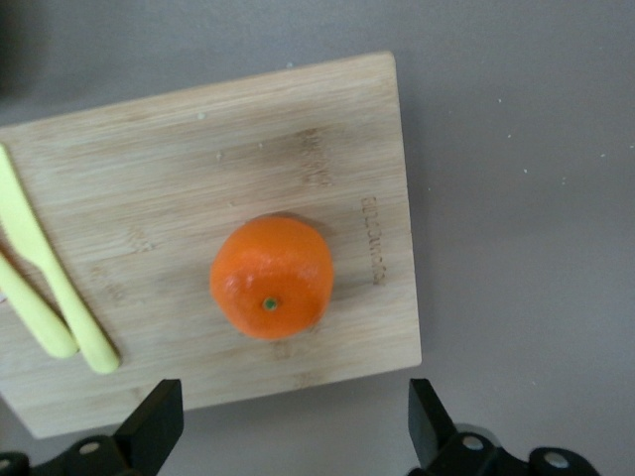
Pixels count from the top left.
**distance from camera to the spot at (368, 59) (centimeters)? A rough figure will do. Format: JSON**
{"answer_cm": 22}

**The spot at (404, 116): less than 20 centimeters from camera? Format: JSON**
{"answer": false}

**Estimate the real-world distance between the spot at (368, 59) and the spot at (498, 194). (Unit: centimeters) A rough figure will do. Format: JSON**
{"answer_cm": 13}

